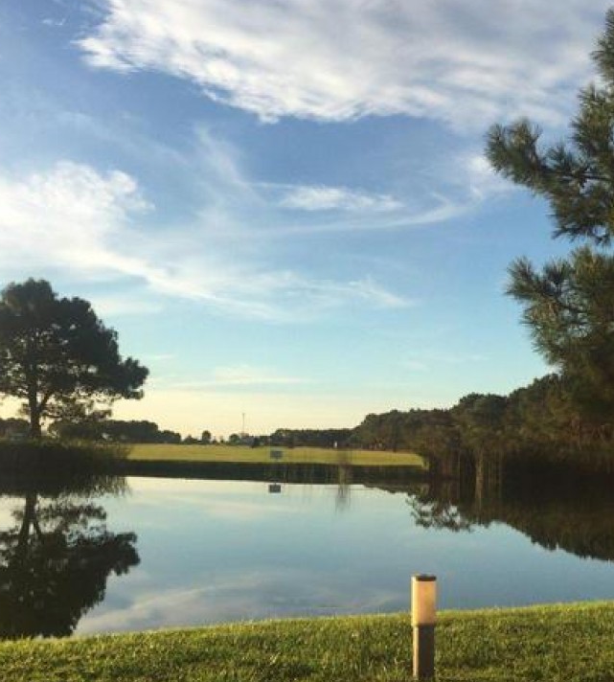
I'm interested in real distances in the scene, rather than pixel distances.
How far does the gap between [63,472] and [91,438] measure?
45.5 ft

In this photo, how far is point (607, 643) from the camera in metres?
6.75

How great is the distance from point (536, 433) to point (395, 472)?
8.01 metres

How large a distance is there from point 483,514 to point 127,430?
47706mm

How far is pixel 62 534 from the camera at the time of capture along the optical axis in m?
19.7

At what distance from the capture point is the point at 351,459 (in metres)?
53.4

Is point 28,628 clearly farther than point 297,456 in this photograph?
No

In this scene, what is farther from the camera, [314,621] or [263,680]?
[314,621]

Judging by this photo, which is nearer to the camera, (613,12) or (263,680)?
(263,680)

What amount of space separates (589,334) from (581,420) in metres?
0.85

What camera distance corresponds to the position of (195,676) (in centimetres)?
545

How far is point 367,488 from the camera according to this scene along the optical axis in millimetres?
36886

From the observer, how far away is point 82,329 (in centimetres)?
5198

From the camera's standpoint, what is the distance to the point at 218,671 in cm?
559

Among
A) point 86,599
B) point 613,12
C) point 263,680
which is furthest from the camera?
point 86,599

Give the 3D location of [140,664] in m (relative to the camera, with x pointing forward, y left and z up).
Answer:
(5.89, 1.16, -2.25)

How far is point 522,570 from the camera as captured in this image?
625 inches

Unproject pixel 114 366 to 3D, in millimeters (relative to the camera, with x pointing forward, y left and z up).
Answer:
(52723, 11843, -1582)

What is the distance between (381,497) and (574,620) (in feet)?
80.8

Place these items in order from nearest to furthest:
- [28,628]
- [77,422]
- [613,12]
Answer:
[613,12], [28,628], [77,422]

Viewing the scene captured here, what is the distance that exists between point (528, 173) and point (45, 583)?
9.61 metres

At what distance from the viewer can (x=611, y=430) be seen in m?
8.85

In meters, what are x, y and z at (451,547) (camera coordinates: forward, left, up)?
(18.76, -3.23, -4.61)
